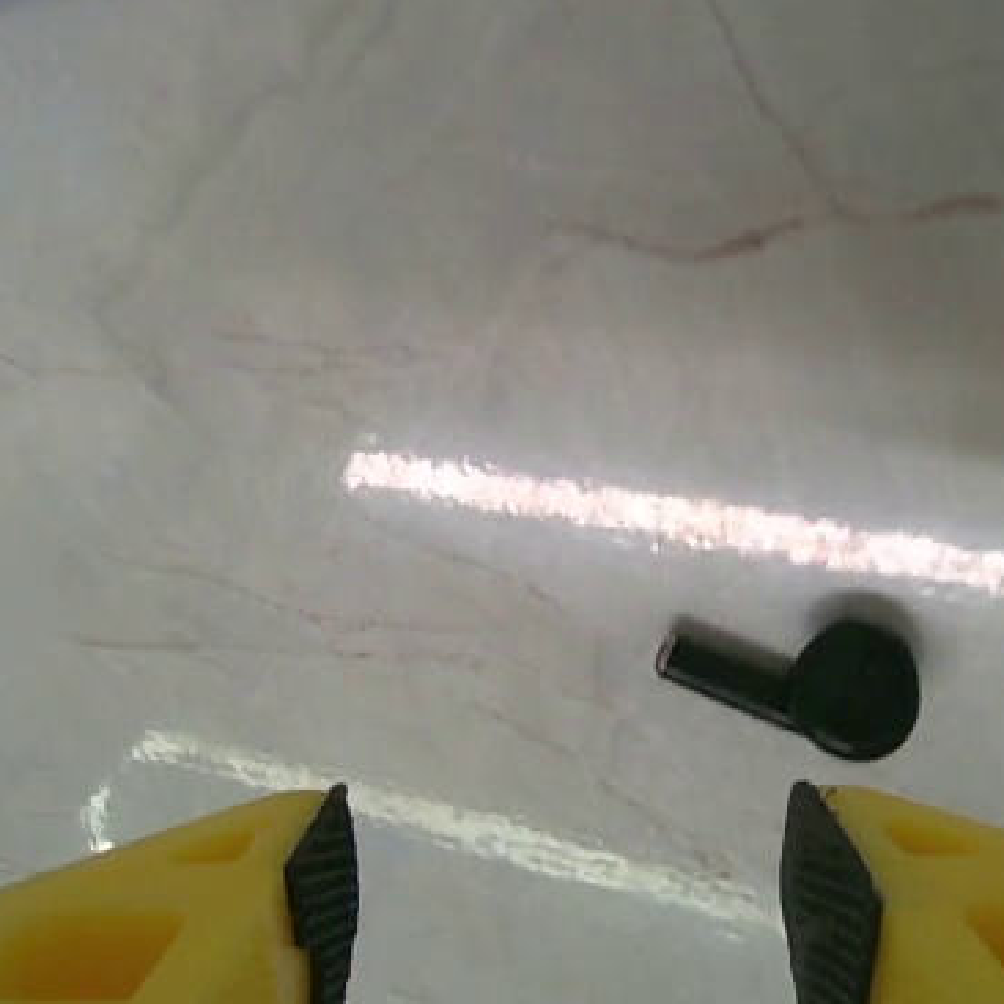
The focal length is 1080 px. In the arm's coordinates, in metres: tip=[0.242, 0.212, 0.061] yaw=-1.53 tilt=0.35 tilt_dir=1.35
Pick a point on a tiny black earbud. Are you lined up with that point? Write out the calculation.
Tiny black earbud: pixel (846, 695)
Where the gripper would land: (699, 570)
Offset right in the image ≈ 0.020 m
Offset up in the image ≈ -0.009 m
Image right, in the arm's axes = (cos(yaw), sin(yaw)) = (cos(-1.53), sin(-1.53)) = (0.041, -0.999)
Image up, in the arm's axes = (-sin(yaw), cos(yaw)) = (0.999, 0.041)
Move = offset right × image right + offset up × image up = 0.020 × (0.041, -0.999) + (-0.009) × (0.999, 0.041) = (-0.008, -0.020) m
Goal = tip + move = (0.242, 0.212) + (-0.008, -0.020) = (0.234, 0.192) m
Distance to move = √((-0.008)² + (-0.020)²) = 0.022 m
Lined up (within 0.02 m)? 0.022 ≥ 0.02, so no
